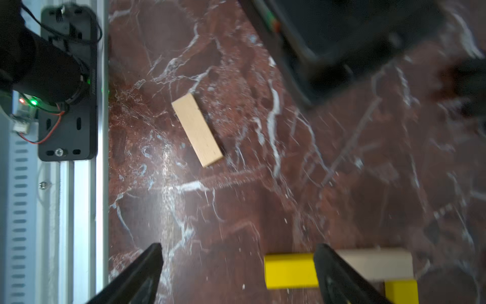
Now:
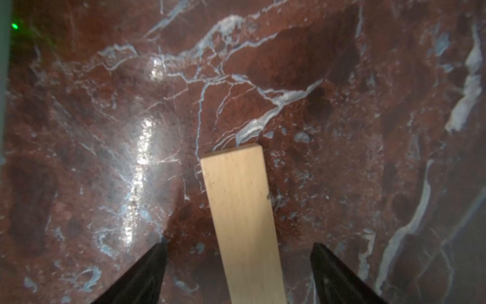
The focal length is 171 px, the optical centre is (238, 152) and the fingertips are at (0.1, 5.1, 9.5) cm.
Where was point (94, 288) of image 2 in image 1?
[145, 174]
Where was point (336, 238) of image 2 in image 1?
[240, 125]
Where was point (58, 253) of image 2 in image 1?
[130, 161]
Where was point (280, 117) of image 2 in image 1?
[200, 84]
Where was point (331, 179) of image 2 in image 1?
[228, 101]
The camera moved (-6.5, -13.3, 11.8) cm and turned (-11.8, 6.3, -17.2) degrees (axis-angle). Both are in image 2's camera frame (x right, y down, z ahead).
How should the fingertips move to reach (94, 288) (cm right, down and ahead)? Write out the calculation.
Match in image 1: (145, 174)
Lens distortion: small
Without the rotation = (145, 174) rotated by (11.8, -6.3, 17.2) degrees = (121, 106)
Parallax in y = 106 − 288 = -182 px
Pixels from centre = 106 − 152 = -46 px
Depth = (focal length × move down − pixels from centre × move ahead) ÷ parallax = (171 × (-13.3) − (-46) × 11.8) ÷ (-182) = (-2274.3 − (-542.8)) ÷ (-182) = -1731.5 ÷ (-182) = 9.5 cm
Right of the camera ≈ -8.0 cm
Down from the camera ≈ 7.1 cm
From the fingertips = (right, down, depth) − fingertips = (-8.0, 7.1, 9.5) − (0.1, 5.1, 9.5) = (-8.1, 2.0, 0.0) cm
Would closing now pinch that exact spot? no
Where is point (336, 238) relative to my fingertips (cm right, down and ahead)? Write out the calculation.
Match in image 1: (240, 125)
Lens distortion: small
Without the rotation = (240, 125) rotated by (11.8, -6.3, 17.2) degrees = (235, 87)
Parallax in y = 87 − 238 = -151 px
Pixels from centre = 87 − 152 = -65 px
Depth = (focal length × move down − pixels from centre × move ahead) ÷ parallax = (171 × (-13.3) − (-65) × 11.8) ÷ (-151) = (-2274.3 − (-767)) ÷ (-151) = -1507.3 ÷ (-151) = 10.0 cm
Right of the camera ≈ 5.7 cm
Down from the camera ≈ 4.7 cm
From the fingertips = (right, down, depth) − fingertips = (5.7, 4.7, 10.0) − (0.1, 5.1, 9.5) = (5.6, -0.4, 0.5) cm
Would closing now pinch that exact spot? no
